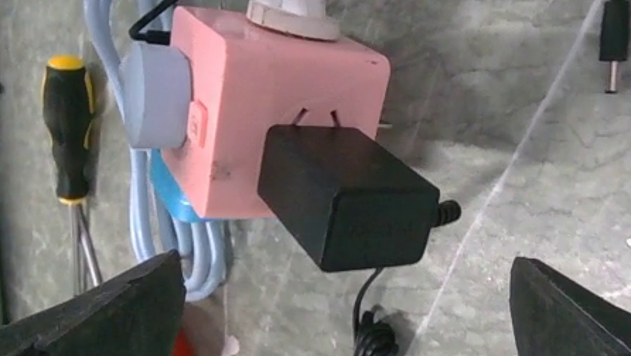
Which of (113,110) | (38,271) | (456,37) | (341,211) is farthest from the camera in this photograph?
(38,271)

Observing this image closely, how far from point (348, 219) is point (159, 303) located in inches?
2.03

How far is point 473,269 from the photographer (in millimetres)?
231

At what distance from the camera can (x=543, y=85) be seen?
0.651 feet

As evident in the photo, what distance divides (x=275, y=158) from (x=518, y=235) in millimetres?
93

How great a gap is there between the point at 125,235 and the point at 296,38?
26.9cm

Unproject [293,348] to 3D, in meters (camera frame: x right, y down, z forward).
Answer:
(-0.011, 0.088, 0.318)

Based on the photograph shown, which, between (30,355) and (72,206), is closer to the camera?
(30,355)

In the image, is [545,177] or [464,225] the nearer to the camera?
[545,177]

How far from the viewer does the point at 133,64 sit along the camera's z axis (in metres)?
0.21

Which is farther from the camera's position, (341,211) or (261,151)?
(261,151)

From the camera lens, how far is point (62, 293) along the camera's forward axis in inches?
20.51

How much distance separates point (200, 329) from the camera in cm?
38.0

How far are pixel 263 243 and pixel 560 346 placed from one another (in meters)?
0.23

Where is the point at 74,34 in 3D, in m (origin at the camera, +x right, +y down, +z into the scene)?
(-0.157, -0.094, 0.421)

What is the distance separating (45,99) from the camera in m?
0.40

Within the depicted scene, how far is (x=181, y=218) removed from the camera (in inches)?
9.40

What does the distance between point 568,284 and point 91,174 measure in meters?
0.39

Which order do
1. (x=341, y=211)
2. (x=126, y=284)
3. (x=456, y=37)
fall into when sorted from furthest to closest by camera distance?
1. (x=456, y=37)
2. (x=341, y=211)
3. (x=126, y=284)

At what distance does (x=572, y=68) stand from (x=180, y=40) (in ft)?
0.43

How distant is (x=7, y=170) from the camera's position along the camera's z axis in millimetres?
552

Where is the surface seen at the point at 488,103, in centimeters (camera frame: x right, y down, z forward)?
(6.2, -2.6, 21.4)

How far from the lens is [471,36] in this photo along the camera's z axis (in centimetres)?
21.5
